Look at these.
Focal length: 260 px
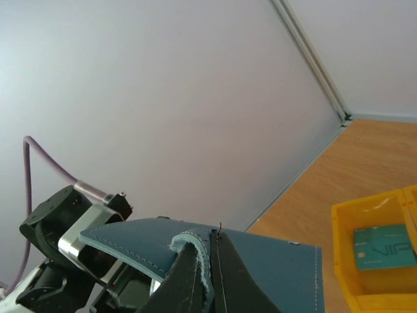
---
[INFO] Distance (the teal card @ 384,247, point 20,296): 54 cm
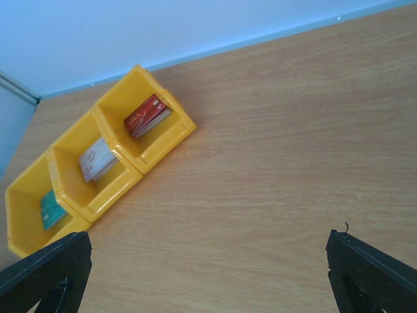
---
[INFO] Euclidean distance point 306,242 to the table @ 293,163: 10 cm
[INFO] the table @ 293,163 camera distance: 35 cm
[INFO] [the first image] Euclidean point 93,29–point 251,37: 40 cm
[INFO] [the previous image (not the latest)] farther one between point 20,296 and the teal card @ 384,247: The teal card @ 384,247
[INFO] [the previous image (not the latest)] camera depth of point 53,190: 60 cm
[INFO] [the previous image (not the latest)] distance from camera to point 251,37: 69 cm
